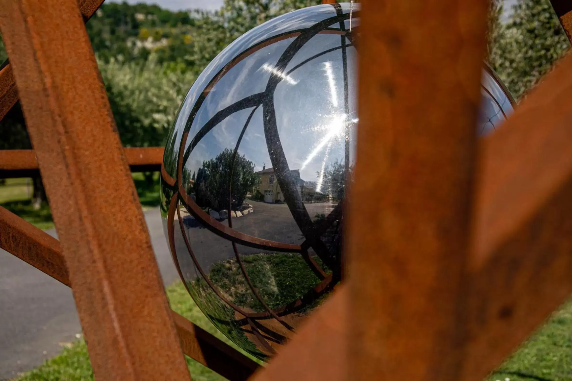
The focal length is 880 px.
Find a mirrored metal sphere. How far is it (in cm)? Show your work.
Location: (270, 172)
Endpoints: (221, 329), (324, 6)
Span in pixels = sqrt((324 - 221)^2 + (329 - 6)^2) = 339 px
Actual span ≈ 75.0 cm
Distance from the camera = focal length * actual span / span in pixels = 880 * 75.0 / 339 = 194.7 cm
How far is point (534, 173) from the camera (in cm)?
105.3
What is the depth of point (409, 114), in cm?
103.6
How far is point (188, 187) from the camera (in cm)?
202.4
